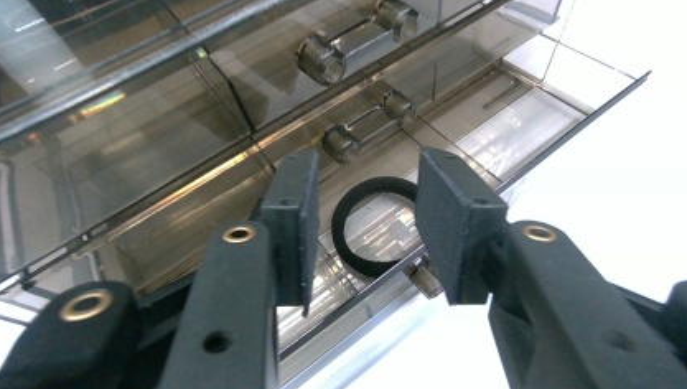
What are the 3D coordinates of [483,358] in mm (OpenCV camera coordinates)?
(50, 59, 128)

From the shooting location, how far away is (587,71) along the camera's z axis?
0.20 m

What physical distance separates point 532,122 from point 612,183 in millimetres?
45

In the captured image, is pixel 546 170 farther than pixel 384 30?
Yes

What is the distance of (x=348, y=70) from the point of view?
0.10 m

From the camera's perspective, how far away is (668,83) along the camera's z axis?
186 mm

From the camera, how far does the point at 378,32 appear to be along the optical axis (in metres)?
0.10

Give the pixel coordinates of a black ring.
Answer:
(371, 224)

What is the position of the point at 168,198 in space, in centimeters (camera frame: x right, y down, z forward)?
(-5.1, 0.1, 10.5)

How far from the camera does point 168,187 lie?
0.336ft

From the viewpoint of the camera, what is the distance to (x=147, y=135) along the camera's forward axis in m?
0.09

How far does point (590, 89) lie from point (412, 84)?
0.397ft

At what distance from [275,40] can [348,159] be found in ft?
0.15

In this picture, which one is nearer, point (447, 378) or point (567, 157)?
point (447, 378)

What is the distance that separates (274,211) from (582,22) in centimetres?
25.0

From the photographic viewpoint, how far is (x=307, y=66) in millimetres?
97

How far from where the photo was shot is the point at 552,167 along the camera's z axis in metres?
0.17

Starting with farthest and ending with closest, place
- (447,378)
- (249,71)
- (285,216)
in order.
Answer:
(447,378) → (249,71) → (285,216)
